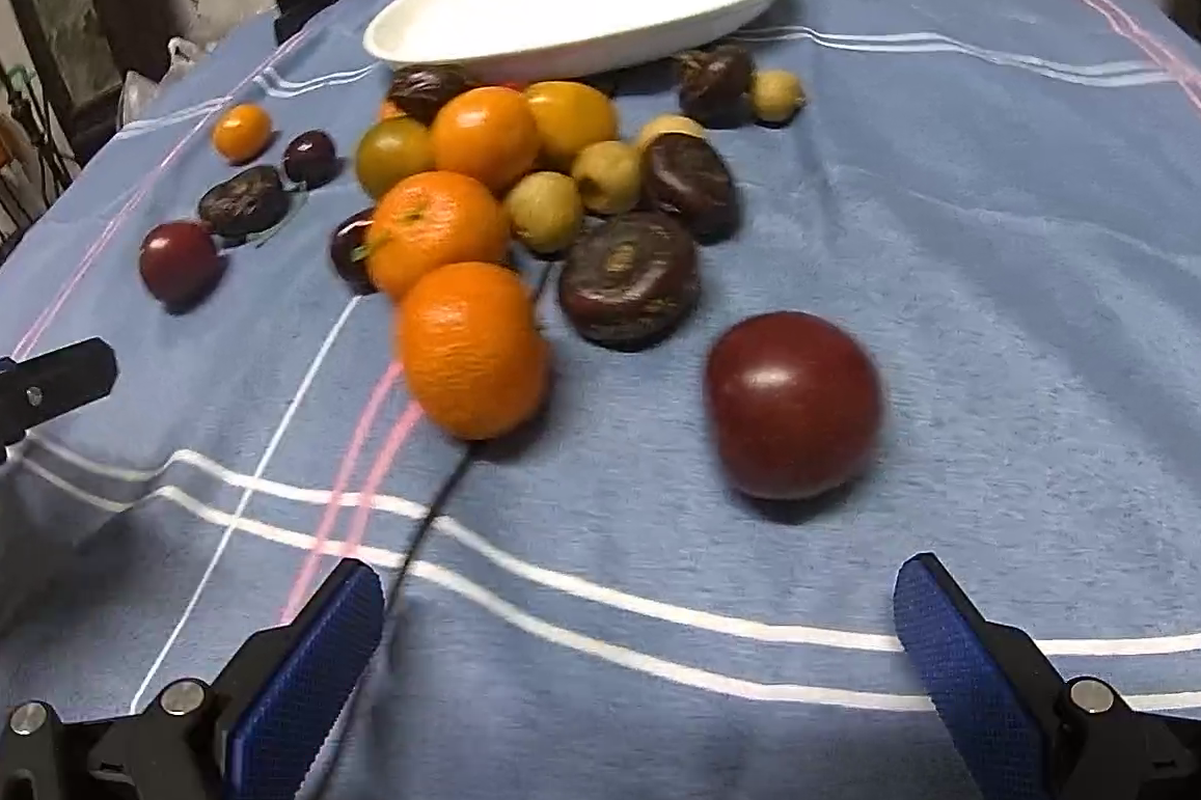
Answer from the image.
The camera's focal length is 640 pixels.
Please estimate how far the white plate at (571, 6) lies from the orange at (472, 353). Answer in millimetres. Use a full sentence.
A string stretched from the white plate at (571, 6) to the orange at (472, 353) would measure 318 mm.
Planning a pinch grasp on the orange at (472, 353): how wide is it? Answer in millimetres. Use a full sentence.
The orange at (472, 353) is roughly 33 mm across.
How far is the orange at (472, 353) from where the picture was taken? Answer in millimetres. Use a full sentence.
Looking through the camera, the orange at (472, 353) is about 139 mm away.
